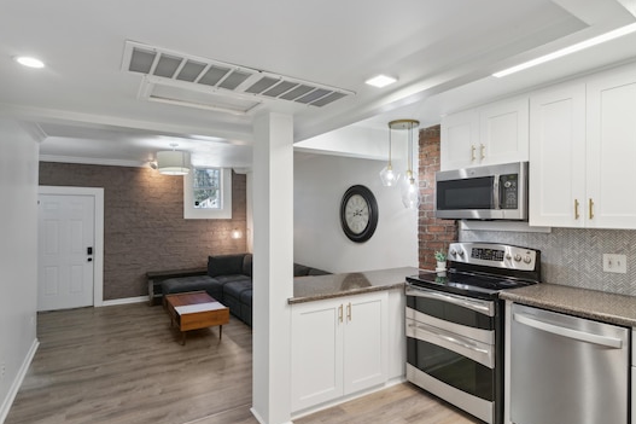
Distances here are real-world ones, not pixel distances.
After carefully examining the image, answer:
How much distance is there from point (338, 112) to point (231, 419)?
240 centimetres

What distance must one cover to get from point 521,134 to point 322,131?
1470 mm

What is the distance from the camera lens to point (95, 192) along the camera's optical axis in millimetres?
6112

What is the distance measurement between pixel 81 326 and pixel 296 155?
13.0 feet

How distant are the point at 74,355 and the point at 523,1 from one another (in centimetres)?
485

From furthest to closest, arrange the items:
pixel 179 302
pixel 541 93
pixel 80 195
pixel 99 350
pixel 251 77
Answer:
pixel 80 195
pixel 179 302
pixel 99 350
pixel 541 93
pixel 251 77

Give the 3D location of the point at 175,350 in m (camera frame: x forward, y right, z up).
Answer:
(4.13, -1.61, -1.57)

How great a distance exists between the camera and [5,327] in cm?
287

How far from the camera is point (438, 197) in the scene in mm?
3264

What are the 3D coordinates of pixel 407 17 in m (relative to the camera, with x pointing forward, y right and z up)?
(1.46, 0.35, 0.76)

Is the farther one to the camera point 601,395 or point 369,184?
point 369,184

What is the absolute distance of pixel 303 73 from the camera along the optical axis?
202 centimetres

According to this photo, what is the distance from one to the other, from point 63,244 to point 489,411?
249 inches

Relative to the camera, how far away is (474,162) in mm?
3006

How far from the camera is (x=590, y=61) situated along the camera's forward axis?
218 centimetres

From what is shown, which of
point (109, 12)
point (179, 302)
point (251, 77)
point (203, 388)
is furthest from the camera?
point (179, 302)

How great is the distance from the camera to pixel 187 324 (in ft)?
14.0

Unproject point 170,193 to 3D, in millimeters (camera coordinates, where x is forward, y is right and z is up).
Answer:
(6733, -2700, 330)

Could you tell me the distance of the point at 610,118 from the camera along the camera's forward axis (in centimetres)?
226

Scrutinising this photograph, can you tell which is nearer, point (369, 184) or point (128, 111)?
point (128, 111)

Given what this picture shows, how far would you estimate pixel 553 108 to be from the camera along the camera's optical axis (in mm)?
2519

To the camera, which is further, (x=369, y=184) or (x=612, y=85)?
(x=369, y=184)

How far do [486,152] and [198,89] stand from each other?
2181 mm
